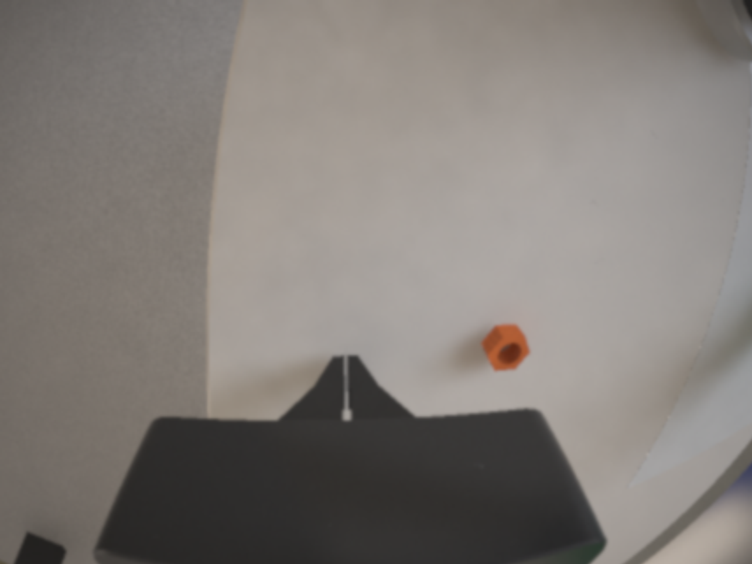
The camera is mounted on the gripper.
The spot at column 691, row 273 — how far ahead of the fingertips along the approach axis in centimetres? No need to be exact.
The axial distance from the jaws to the spot at column 691, row 273 is 1 centimeter.
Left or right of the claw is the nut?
From the hand's current position, the nut is to the right.
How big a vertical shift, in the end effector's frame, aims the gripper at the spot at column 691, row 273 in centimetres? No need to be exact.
The up/down move of the end effector in its own frame that lines it up with the spot at column 691, row 273 is 5 centimeters up.
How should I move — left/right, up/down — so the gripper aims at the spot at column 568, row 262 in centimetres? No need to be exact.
The alignment correction needed for the spot at column 568, row 262 in the gripper's frame is 10 centimeters right and 5 centimeters up.
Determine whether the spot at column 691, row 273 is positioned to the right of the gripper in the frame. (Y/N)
Y.
